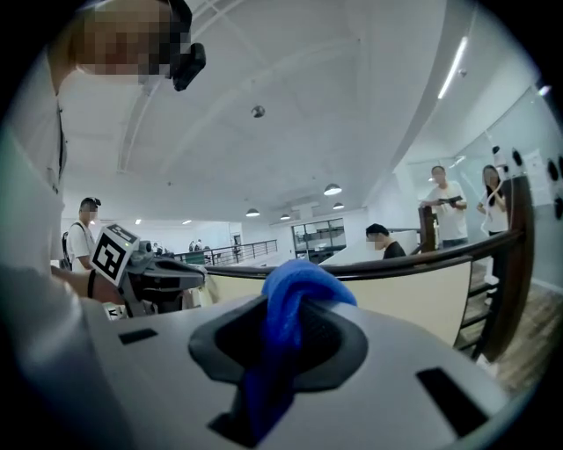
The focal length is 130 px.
(1) What's the distance to the spot at pixel (x=405, y=245) from the camera position in centimetres?
Solution: 148
(2) Tell me the distance from the viewpoint to the spot at pixel (x=224, y=133). Measure in centimetres.
Solution: 237
(3) How far away does the spot at pixel (x=321, y=124) sit from the point where this was shot in centimetres?
Solution: 242
(4) Figure out whether the spot at pixel (x=281, y=243) or the spot at pixel (x=175, y=181) is nearer the camera.
Solution: spot at pixel (x=175, y=181)
(5) How far into the scene is the spot at pixel (x=363, y=267), counting from the camera in centimetres?
Solution: 45
(6) Say the depth of the spot at pixel (x=273, y=200). Measure in centimetres.
Solution: 597
(7) Quick check: how far is the spot at pixel (x=363, y=267) from the spot at pixel (x=321, y=124) in centimetres?
Solution: 315
